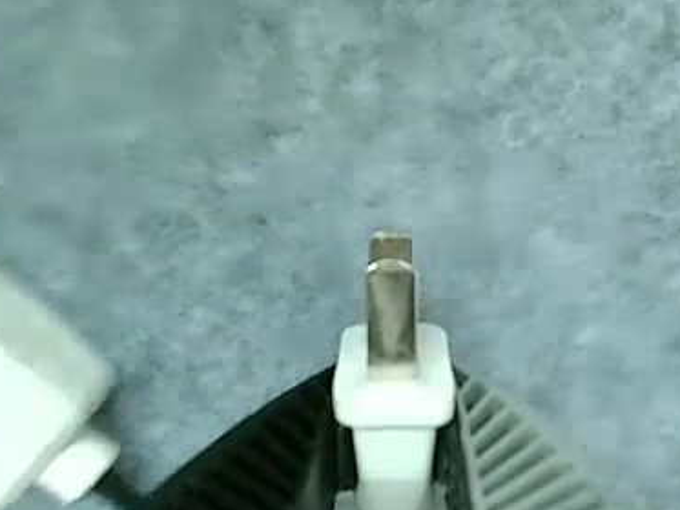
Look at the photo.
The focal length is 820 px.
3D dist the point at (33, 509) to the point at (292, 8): 10.4 centimeters
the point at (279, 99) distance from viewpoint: 12.4 centimeters
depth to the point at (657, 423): 12.6 centimeters
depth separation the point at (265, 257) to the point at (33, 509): 2.5 centimeters
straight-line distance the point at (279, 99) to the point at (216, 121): 1.1 centimeters
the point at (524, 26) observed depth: 11.4 centimeters
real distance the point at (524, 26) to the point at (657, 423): 6.4 centimeters
